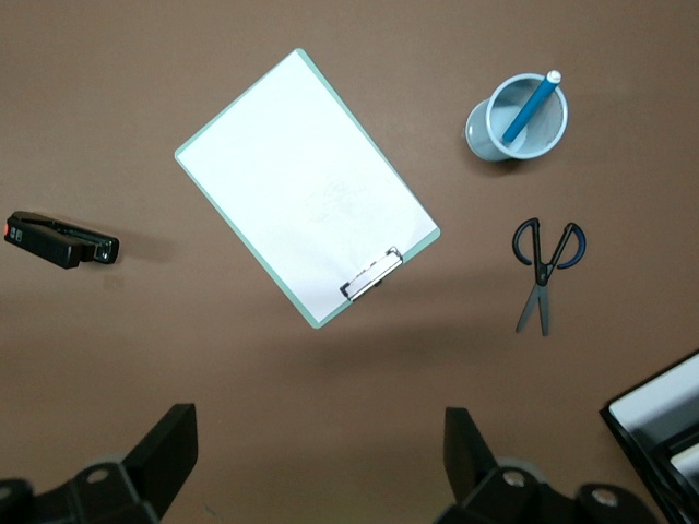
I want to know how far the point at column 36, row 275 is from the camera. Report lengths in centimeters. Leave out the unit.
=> 59.2
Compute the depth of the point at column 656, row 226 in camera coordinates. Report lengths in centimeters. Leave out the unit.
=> 56.4
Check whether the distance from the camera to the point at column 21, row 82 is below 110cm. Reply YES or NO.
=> YES
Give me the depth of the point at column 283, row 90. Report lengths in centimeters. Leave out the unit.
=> 55.3
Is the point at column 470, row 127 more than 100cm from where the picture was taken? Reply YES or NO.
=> NO
